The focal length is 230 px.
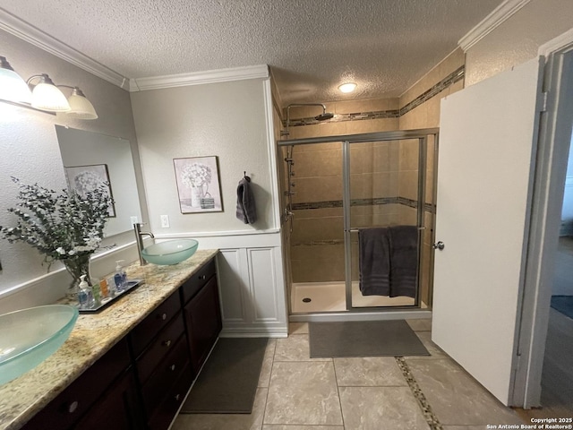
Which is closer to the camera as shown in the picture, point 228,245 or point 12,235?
point 12,235

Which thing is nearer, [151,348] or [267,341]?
[151,348]

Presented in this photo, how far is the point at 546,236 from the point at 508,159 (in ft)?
1.45

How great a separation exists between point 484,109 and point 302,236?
7.16 feet

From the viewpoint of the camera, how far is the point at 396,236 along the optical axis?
7.34 ft

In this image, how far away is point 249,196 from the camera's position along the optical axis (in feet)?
6.26

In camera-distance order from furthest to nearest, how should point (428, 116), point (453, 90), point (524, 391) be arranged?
point (428, 116), point (453, 90), point (524, 391)

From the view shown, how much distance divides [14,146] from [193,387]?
182 cm

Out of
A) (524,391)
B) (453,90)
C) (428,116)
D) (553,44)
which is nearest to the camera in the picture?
(553,44)

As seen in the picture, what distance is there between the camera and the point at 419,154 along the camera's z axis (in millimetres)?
2168

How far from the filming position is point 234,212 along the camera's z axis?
80.2 inches

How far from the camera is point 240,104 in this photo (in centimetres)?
189

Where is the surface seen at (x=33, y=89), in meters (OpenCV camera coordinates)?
(-1.37, -0.68, 1.25)

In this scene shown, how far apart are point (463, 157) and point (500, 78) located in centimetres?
45

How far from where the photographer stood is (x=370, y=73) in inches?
82.3

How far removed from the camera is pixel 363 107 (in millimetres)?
2889

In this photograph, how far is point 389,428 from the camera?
4.30 ft

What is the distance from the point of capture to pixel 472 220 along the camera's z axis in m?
1.49

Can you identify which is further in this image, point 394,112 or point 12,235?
point 394,112

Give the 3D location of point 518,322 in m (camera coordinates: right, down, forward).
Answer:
(1.31, 0.60, 1.30)

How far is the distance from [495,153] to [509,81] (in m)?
0.36

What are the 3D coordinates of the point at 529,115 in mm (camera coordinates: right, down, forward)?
(1207, -496, 1142)

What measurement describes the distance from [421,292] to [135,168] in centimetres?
292
